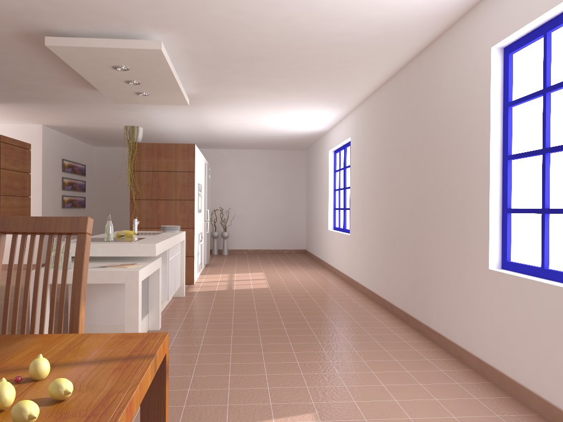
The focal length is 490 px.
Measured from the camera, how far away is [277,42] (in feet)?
13.6

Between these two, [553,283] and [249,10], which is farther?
[249,10]

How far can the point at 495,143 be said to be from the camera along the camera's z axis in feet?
10.3

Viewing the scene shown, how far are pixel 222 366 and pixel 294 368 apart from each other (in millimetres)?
497

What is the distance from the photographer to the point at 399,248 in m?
4.92

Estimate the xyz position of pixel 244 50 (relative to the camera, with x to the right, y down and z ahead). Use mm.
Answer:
(-325, -1432, 4340)

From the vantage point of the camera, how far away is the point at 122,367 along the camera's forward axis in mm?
1072

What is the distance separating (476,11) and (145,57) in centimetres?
260

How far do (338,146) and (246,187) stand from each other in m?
3.91

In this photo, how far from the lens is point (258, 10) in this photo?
136 inches

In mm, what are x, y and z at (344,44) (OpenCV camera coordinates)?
(539, -1423, 4172)

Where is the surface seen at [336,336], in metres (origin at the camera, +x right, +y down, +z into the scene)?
(0.47, 1.07, 4.17)

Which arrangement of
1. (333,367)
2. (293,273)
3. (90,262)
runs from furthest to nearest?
1. (293,273)
2. (90,262)
3. (333,367)

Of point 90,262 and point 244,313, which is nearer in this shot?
point 90,262

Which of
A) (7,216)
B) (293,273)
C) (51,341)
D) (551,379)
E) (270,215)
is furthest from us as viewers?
(270,215)

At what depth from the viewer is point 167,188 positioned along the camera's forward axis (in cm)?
689

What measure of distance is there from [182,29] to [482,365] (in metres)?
3.29

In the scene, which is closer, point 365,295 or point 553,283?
point 553,283

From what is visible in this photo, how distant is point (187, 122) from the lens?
8074 mm

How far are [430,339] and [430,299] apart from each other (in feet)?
1.10

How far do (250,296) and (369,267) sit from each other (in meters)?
1.52

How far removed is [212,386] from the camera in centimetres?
299

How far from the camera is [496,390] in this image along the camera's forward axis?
9.65ft
